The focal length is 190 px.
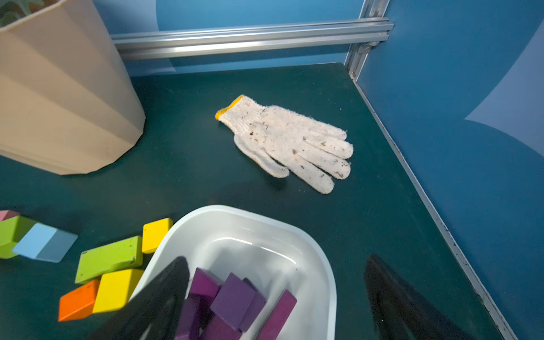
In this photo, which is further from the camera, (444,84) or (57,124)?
(444,84)

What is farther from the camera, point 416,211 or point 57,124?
point 416,211

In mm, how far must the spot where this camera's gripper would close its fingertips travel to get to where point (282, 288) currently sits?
143

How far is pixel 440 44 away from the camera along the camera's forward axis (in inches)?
10.78

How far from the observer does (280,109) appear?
35.1 centimetres

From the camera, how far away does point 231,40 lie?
35.1cm

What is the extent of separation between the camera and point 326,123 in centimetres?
35.5

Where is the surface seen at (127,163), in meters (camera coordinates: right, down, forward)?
(-0.226, 0.006, 0.297)

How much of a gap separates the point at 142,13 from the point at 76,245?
0.367 metres

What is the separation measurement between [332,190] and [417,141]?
167mm

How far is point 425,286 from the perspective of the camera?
0.722ft

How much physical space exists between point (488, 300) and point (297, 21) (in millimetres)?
490

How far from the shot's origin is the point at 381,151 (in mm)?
325

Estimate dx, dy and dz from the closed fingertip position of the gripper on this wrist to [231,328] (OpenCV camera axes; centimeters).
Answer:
(-3.7, 8.8, 7.3)

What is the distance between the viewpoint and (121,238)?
239 mm

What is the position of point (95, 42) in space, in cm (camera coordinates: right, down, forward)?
(-20.0, -12.3, 21.4)

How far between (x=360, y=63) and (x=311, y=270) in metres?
0.429

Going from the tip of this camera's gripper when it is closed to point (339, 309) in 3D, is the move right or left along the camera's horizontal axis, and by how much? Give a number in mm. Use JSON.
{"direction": "right", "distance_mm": 71}

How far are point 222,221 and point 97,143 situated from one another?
206 mm

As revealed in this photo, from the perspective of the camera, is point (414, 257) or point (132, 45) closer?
point (414, 257)

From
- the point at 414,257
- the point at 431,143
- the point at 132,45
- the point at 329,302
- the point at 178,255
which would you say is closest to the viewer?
the point at 329,302

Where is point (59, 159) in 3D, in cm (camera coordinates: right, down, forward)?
(-27.7, 0.0, 24.8)

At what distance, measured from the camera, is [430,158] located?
0.962 feet

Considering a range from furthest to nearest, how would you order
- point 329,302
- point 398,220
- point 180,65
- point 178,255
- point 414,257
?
point 180,65, point 398,220, point 414,257, point 178,255, point 329,302

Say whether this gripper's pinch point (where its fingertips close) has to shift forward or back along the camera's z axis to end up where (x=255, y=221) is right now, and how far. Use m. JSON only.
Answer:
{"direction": "forward", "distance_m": 0.099}

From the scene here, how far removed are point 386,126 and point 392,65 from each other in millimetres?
107

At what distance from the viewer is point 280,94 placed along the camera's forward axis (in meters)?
0.394
